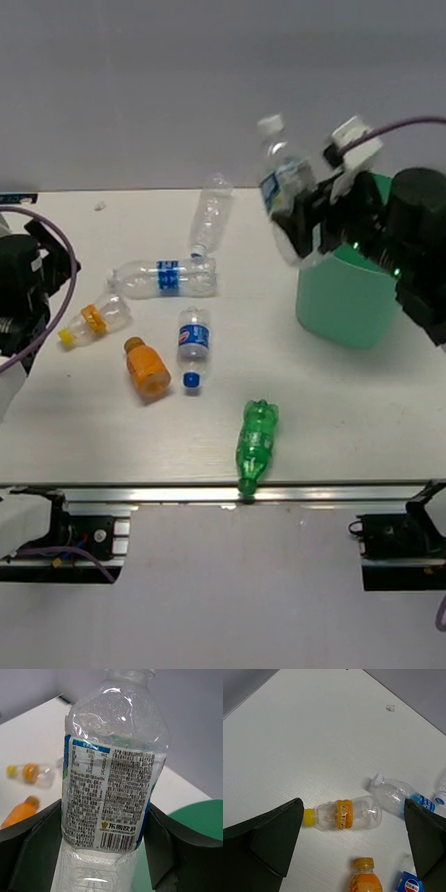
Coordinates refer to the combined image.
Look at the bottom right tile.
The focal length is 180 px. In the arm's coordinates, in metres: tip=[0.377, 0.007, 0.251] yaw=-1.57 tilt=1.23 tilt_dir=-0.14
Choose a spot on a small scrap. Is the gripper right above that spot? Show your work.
Small scrap: at (390, 708)
Going straight down, the gripper lands at: (313, 824)
Error right in the image ≈ 0.184 m
Error up in the image ≈ 0.322 m
Image right, in the arm's axes = (cos(yaw), sin(yaw)) = (cos(-1.57), sin(-1.57)) = (0.001, -1.000)
Image up, in the arm's axes = (-sin(yaw), cos(yaw)) = (1.000, 0.001)
Move = error right × image right + error up × image up = 0.184 × (0.001, -1.000) + 0.322 × (1.000, 0.001) = (0.322, -0.184) m
New position = tip + move = (0.377, 0.007) + (0.322, -0.184) = (0.699, -0.177) m
Distance to move = √(0.322² + (-0.184)²) = 0.371 m
Lined up (within 0.02 m)? 0.371 ≥ 0.02, so no
